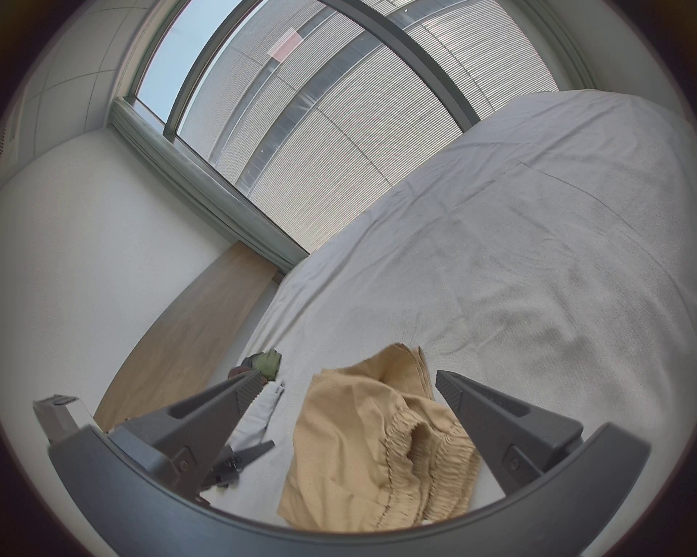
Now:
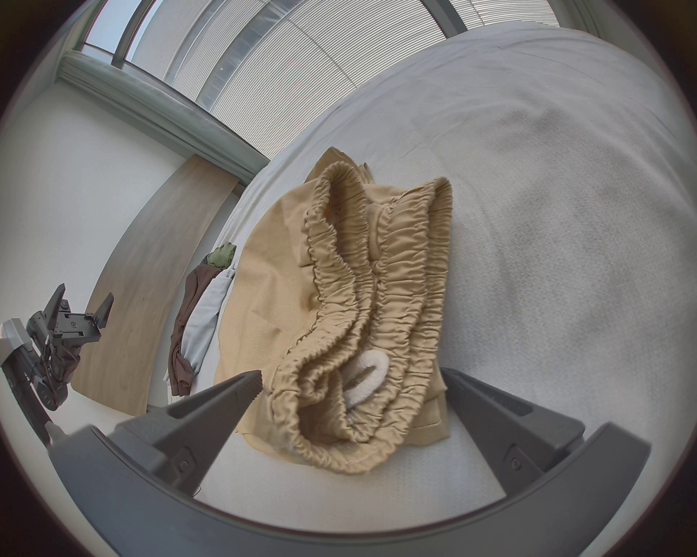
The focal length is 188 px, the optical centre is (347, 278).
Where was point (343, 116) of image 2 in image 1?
[382, 240]
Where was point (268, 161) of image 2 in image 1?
[305, 254]
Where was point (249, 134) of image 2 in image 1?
[289, 228]
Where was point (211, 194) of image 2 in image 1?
[252, 281]
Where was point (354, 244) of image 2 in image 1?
[419, 466]
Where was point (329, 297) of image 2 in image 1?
[400, 490]
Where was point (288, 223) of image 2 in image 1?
[360, 414]
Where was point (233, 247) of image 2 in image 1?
[279, 356]
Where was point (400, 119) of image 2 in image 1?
[445, 288]
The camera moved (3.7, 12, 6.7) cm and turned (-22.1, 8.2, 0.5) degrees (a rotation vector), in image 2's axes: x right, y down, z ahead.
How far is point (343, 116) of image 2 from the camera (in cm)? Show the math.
Match in image 1: (382, 240)
Lens distortion: too large to triangulate
Depth by eye ≈ 40.6 cm
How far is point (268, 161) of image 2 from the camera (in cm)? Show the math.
Match in image 1: (305, 254)
Lens distortion: too large to triangulate
Depth by eye ≈ 107.6 cm
